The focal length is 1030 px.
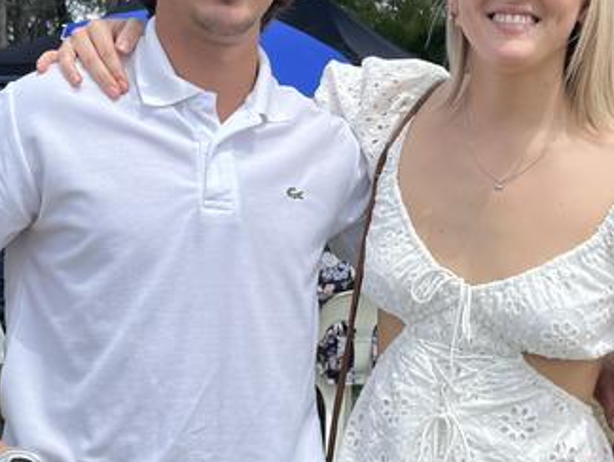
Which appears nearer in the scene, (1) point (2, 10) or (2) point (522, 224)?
(2) point (522, 224)

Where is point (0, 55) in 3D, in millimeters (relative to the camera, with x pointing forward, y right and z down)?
(10276, -3008, -1728)

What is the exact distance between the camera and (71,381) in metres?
1.52

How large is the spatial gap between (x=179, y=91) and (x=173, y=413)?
485 mm

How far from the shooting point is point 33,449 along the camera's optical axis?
1.50 metres

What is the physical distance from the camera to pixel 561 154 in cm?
168

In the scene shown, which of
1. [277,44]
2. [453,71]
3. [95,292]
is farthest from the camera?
[277,44]

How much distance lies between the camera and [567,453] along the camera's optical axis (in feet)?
5.09

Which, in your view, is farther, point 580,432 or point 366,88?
point 366,88

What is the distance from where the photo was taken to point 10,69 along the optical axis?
10219 mm

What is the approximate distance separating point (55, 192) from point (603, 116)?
897 millimetres

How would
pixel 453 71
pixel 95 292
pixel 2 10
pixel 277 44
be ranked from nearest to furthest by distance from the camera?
pixel 95 292 < pixel 453 71 < pixel 277 44 < pixel 2 10

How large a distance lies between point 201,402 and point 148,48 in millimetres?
563

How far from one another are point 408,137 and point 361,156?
92 millimetres

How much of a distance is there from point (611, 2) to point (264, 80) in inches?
23.3

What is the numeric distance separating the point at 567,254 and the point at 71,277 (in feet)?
2.45

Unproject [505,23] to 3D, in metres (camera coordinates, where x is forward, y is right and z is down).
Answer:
(1.63, 0.32, -0.33)

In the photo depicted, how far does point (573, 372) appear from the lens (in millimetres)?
1609

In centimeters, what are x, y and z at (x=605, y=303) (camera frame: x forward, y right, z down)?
(156, 46, 11)

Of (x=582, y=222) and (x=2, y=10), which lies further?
(x=2, y=10)

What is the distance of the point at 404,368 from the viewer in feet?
5.42

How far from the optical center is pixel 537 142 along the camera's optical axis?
1.71 m

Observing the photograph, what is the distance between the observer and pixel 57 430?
1511 mm
